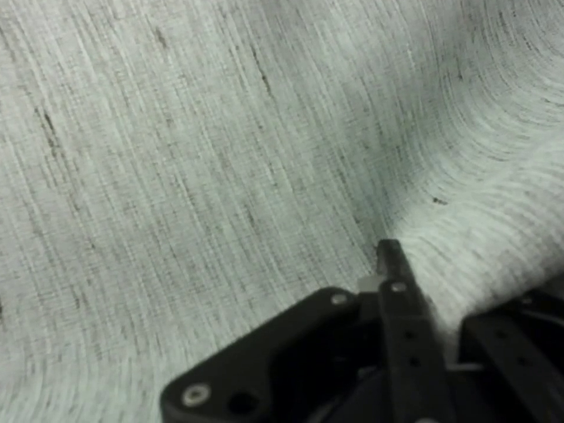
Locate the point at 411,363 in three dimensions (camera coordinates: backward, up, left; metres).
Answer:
(-0.086, -0.031, -0.026)

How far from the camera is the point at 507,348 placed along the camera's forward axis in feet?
0.291

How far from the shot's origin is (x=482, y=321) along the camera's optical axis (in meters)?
0.100

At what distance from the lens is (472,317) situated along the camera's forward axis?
0.102m

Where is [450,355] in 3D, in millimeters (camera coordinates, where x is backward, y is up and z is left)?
(-108, -37, -44)

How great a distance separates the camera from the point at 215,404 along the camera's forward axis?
0.086 m

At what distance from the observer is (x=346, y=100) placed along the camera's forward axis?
0.200 metres

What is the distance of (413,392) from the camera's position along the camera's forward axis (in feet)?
0.249

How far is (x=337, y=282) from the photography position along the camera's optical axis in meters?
0.200

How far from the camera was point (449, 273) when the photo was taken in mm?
120

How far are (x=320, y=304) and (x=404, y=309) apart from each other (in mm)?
22

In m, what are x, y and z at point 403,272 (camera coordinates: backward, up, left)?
(-0.135, -0.019, -0.039)

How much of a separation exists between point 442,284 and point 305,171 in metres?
0.097

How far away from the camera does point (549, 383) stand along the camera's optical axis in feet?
0.250
